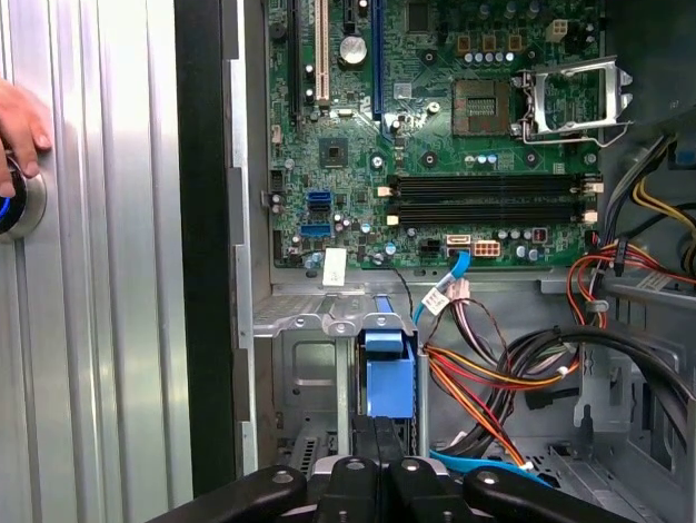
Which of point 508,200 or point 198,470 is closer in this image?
point 198,470

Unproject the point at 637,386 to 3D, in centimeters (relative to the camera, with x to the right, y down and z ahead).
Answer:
(22.5, 9.7, 33.7)

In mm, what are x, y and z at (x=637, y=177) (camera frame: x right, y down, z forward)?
(205, -59, 308)

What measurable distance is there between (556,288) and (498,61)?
175 millimetres

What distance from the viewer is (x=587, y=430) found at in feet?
1.141

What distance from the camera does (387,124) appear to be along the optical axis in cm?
32.9

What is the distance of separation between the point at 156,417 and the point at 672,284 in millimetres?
403

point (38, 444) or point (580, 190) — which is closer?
point (580, 190)

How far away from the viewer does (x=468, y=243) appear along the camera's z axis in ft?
1.063

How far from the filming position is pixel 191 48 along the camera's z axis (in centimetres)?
17.5

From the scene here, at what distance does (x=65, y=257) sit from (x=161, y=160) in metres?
0.115

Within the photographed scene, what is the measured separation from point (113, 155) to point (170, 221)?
0.071 metres

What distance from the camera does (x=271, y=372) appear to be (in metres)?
0.351

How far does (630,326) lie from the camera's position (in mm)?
289

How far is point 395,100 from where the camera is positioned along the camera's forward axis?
32.8 cm

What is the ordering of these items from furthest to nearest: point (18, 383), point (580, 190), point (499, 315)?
point (18, 383) > point (499, 315) > point (580, 190)

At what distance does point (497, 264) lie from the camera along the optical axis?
0.332 meters

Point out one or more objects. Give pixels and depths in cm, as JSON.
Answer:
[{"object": "green motherboard", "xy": [459, 126], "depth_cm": 32.7}, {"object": "blue-ringed button", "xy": [9, 210], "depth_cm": 33.6}]
